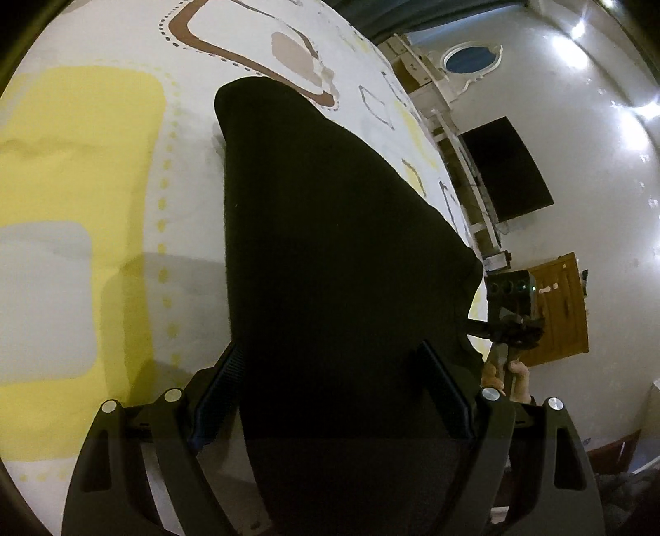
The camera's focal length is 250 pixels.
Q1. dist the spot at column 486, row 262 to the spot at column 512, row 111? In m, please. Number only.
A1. 1.517

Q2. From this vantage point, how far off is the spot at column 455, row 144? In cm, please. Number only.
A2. 163.8

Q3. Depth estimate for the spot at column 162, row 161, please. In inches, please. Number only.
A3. 3.7

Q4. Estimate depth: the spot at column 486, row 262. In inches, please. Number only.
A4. 65.1

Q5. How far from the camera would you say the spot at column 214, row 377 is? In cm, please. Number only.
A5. 7.6

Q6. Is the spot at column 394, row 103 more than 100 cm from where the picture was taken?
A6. No.

